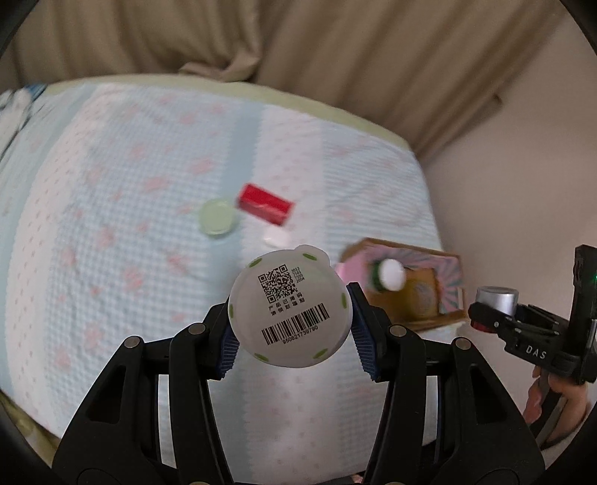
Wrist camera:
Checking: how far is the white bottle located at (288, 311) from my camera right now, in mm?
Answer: Around 82 millimeters.
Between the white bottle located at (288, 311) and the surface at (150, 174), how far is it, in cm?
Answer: Around 47.2 centimeters.
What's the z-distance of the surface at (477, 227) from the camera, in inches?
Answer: Around 24.8 inches.
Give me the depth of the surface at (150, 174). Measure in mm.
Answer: Around 403 millimeters.
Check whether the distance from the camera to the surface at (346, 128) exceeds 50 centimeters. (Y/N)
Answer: Y.
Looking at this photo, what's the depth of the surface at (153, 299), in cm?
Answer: Around 32.5 centimeters.
